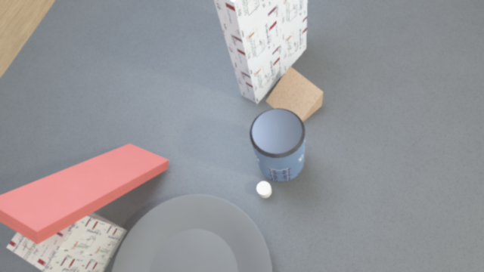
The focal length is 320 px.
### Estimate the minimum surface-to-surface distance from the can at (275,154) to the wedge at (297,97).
2.8 cm

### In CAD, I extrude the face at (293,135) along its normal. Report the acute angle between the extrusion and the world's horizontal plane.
90°

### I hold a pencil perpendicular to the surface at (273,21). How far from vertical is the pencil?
90°

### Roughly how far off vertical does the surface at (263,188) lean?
90°

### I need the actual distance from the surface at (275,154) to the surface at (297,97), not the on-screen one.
16.6 cm

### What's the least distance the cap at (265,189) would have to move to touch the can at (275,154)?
0.9 cm

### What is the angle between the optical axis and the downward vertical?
28°

